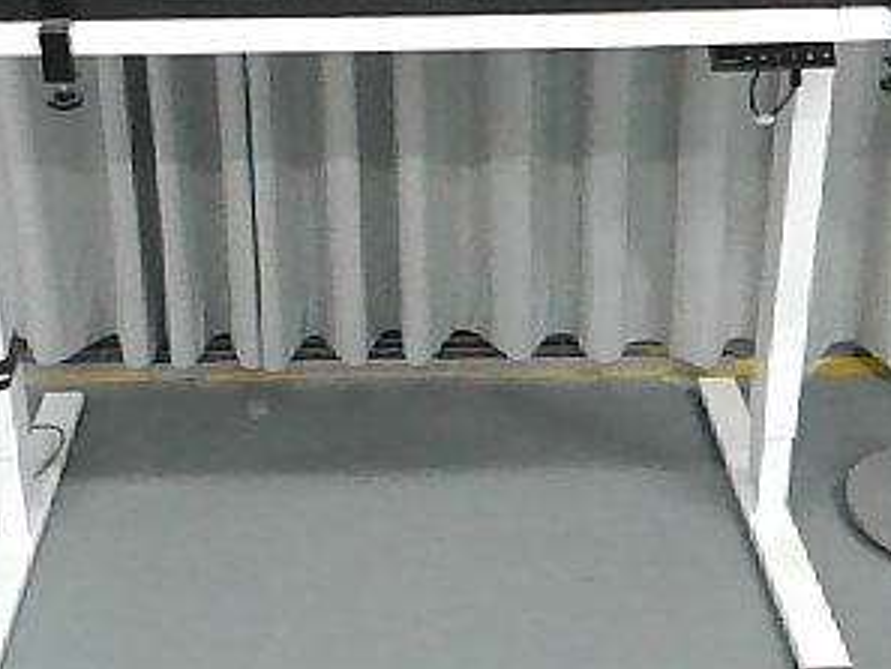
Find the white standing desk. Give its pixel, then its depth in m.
(769, 433), 2.044 m
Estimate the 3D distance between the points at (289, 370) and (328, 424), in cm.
10.9
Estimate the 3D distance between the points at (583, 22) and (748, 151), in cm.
91.4
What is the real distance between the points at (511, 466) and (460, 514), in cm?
16.3
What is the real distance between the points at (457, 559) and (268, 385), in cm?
55.4
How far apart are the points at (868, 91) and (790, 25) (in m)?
0.892
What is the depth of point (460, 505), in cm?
215.4
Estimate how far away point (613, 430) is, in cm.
237.0
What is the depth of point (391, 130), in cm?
232.4
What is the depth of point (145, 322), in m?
2.393
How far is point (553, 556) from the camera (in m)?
2.104
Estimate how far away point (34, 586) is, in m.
1.985
